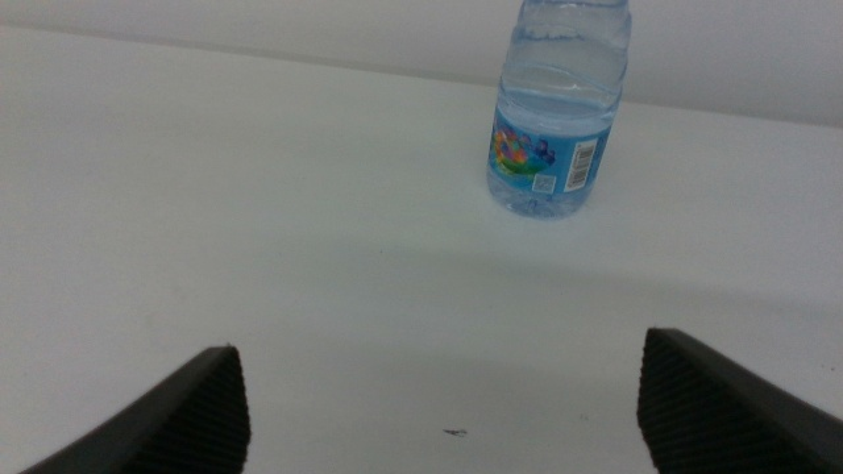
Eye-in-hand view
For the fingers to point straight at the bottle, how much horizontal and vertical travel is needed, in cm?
Right: 7.2 cm, up: 2.4 cm
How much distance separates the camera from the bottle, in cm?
Roughly 33.5 cm
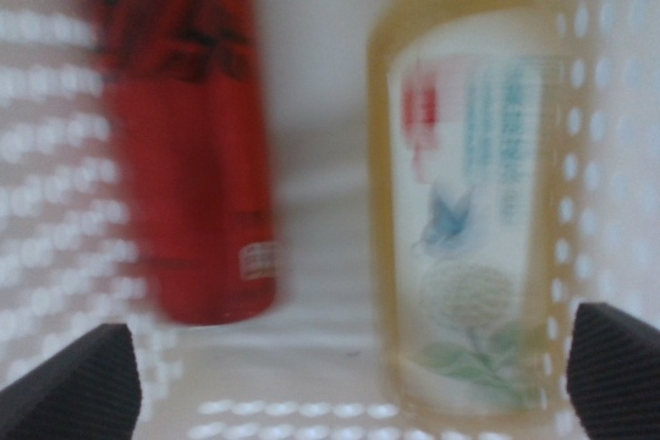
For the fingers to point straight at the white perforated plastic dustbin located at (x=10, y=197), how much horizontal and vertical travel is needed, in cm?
Left: 12.5 cm, up: 0.1 cm
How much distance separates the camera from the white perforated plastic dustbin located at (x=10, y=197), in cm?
Roughly 21.2 cm
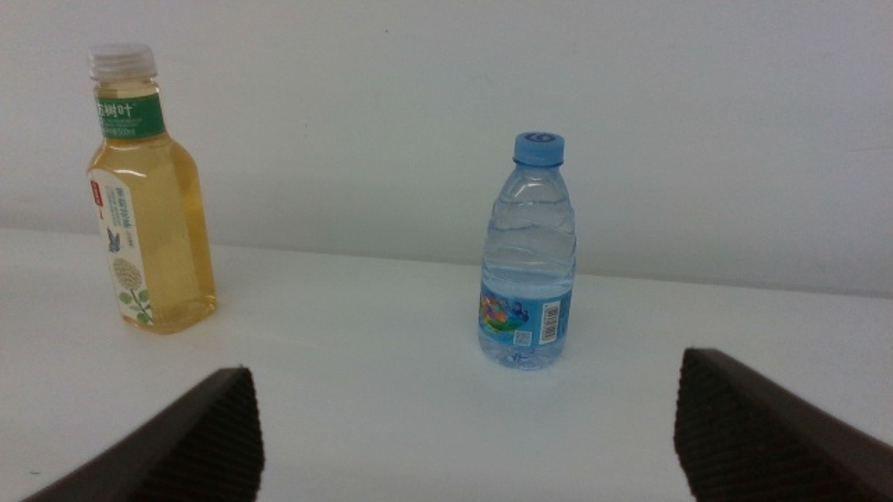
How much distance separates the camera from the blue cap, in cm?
Roughly 42.5 cm
